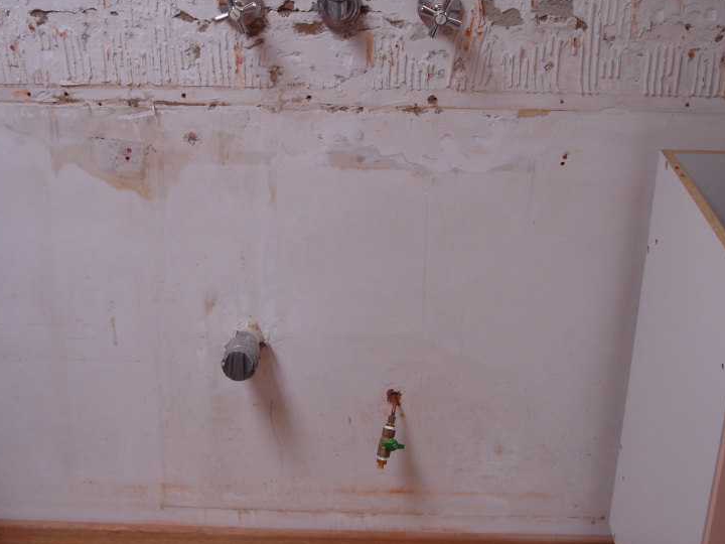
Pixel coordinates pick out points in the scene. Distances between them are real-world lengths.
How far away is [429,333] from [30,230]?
0.68 metres

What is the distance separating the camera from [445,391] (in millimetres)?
1499

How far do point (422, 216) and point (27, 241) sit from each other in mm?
647

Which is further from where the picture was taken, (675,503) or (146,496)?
(146,496)

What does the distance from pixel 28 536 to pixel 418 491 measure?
2.44 feet

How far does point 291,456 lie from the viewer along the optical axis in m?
1.56

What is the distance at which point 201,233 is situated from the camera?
1385 mm

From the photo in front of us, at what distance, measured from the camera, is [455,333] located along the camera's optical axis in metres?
1.45

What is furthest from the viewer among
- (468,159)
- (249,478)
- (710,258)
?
(249,478)

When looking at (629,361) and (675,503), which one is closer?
(675,503)

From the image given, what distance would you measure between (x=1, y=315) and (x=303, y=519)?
2.16 ft

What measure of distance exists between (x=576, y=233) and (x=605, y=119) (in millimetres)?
187

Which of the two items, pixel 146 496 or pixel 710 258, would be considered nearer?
pixel 710 258

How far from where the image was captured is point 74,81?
129 centimetres

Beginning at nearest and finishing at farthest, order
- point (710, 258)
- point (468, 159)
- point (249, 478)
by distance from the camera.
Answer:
point (710, 258)
point (468, 159)
point (249, 478)

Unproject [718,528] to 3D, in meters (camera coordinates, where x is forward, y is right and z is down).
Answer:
(1.12, 0.46, 0.33)

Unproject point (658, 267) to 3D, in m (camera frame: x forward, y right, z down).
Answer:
(1.31, 0.45, -0.01)

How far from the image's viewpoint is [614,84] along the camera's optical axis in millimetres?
1281

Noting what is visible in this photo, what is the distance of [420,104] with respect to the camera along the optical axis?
1296mm

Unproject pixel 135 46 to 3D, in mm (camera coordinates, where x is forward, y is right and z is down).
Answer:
(1262, -339, -336)

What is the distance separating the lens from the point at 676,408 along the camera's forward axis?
1.23 meters

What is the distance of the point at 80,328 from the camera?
1457 mm

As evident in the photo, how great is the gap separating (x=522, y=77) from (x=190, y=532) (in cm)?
102
